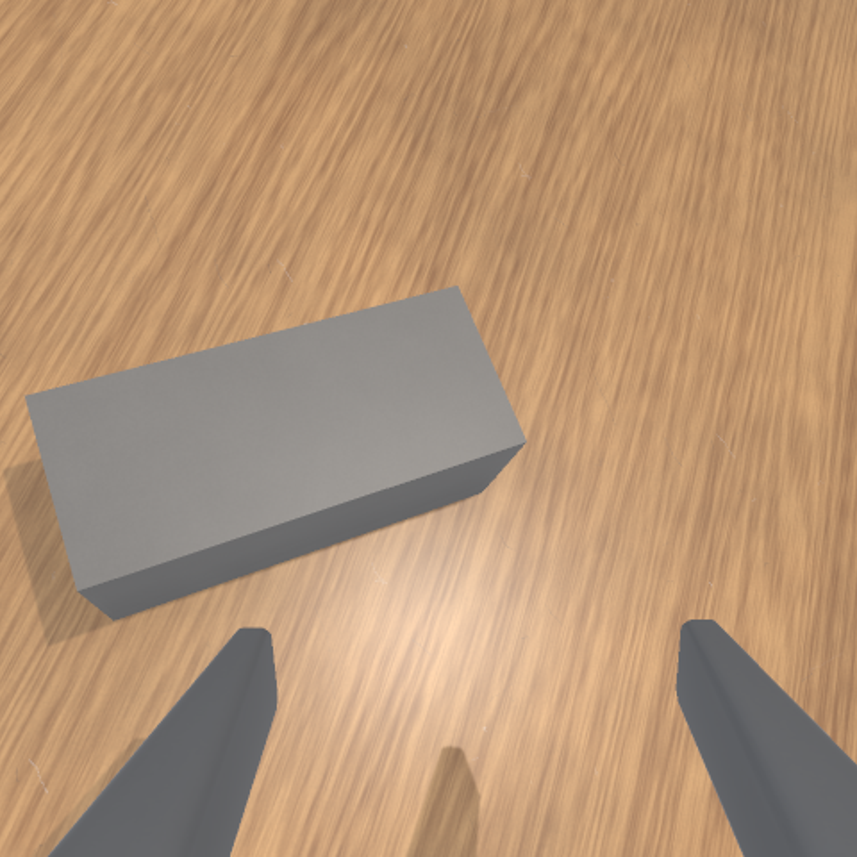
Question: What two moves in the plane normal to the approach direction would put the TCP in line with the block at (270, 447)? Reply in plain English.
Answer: 4.6 centimeters left and 1.5 centimeters up, roughly.

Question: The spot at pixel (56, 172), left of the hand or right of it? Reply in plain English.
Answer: Left!

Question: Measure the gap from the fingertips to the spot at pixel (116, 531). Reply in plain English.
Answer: Roughly 8.7 centimeters.

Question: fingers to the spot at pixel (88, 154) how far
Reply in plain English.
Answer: 21.1 centimeters from the fingertips.

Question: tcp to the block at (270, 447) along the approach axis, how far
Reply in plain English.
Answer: Around 6.2 centimeters to go.

